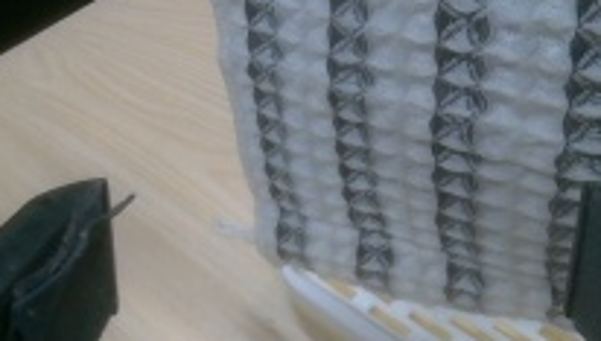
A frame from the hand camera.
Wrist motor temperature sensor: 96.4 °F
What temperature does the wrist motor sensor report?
96.4 °F
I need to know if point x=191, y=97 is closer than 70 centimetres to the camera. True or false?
true
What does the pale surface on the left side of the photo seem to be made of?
Wood or wood-look laminate
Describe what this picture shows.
A crinkled whitish cloth with dark patterned stripes hangs over a white slotted basket-like object on a light wood-grain surface, with dark gripper fingers at the edges.
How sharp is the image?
Rather soft and blurry
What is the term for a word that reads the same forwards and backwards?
A palindrome
